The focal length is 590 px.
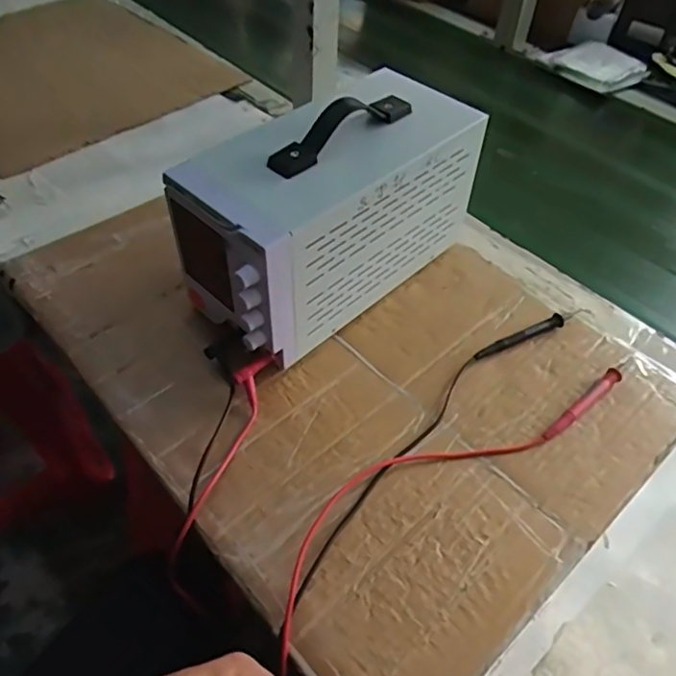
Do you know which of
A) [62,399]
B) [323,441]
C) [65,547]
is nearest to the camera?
[323,441]

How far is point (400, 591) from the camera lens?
1.319ft

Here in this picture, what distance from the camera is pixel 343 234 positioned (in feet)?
1.529

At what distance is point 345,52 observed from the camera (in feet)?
4.209

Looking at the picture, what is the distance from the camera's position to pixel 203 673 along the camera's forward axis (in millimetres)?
283

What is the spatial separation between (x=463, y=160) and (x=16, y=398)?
1074 millimetres

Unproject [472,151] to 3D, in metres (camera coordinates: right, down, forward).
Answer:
(0.124, -0.171, 0.543)

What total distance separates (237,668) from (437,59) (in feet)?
3.889

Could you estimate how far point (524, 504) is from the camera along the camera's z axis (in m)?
0.448

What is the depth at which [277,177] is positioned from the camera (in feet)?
1.500

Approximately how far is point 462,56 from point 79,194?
803 mm

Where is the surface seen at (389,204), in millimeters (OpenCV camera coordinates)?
(42, -111, 489)

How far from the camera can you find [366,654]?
37.7cm

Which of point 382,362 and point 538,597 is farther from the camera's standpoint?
point 382,362

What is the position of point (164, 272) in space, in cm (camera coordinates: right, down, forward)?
(-17.1, -6.5, 58.5)

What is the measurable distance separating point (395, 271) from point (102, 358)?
11.00 inches

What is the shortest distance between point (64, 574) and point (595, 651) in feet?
3.334

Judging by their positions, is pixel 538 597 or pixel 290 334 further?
pixel 290 334

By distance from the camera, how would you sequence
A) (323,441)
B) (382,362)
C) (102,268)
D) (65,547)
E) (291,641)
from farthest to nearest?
(65,547) > (102,268) > (382,362) > (323,441) > (291,641)

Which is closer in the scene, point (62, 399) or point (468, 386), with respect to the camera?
point (468, 386)

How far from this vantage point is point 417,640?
0.384 meters

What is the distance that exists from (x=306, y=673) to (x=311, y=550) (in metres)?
0.074

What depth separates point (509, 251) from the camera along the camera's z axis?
64.9 cm
